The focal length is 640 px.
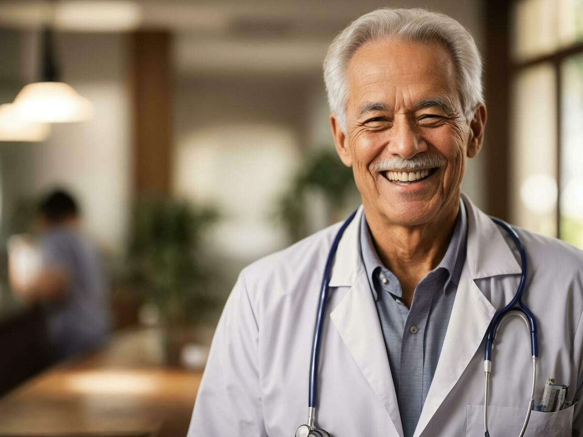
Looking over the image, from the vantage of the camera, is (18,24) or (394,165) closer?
(394,165)

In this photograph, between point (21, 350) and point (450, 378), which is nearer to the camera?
point (450, 378)

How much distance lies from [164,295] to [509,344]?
2549 mm

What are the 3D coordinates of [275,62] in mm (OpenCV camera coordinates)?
(-153, -1457, 5950)

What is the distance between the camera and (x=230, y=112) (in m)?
5.99

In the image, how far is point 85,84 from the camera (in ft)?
18.6

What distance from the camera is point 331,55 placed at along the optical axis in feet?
4.87

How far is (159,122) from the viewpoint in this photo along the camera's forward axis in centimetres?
571

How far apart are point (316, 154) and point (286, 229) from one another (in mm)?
737

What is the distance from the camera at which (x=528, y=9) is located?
15.4 ft

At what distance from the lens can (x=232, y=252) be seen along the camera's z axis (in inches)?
233

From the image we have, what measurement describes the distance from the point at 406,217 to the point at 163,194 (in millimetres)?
4562

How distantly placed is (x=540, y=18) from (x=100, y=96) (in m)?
3.68

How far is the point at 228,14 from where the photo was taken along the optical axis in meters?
5.13

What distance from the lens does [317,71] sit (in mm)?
5918

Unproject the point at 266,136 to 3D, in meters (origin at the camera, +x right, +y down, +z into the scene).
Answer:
(-0.23, -0.77, 5.97)

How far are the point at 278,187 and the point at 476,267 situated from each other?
4.57 metres

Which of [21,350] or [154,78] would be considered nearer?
[21,350]

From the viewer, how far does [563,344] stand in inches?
51.5

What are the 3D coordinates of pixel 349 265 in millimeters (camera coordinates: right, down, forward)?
(134, 108, 1469)

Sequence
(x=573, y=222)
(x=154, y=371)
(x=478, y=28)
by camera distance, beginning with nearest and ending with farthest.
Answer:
(x=154, y=371) → (x=573, y=222) → (x=478, y=28)

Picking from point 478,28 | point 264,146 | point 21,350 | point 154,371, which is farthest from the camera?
point 264,146

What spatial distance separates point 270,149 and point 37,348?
2992mm
